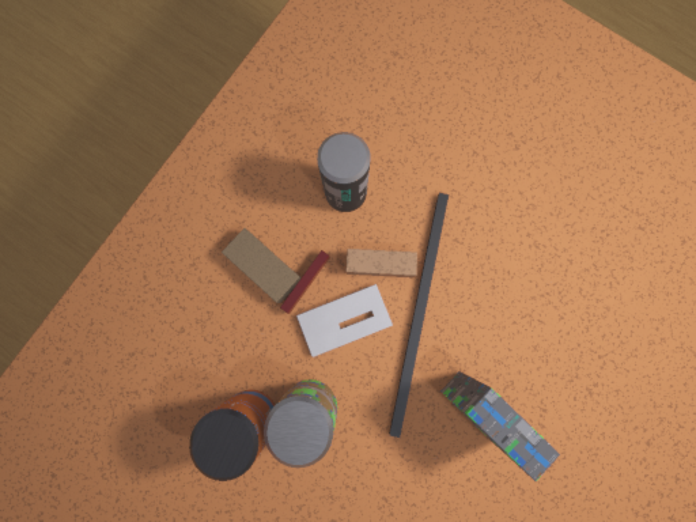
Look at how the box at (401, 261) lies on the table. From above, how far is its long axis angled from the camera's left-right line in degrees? 3
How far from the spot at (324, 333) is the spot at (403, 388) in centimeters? 11.3
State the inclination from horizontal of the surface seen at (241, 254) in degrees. 0
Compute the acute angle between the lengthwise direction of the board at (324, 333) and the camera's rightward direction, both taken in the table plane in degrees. 21
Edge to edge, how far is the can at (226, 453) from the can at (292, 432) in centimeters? 0.6
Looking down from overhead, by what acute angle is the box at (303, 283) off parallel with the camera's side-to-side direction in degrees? 55
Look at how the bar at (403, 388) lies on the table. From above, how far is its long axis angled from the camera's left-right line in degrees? 77
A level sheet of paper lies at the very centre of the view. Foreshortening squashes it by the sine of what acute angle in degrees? 83
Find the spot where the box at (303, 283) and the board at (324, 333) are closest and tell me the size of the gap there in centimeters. 0.9
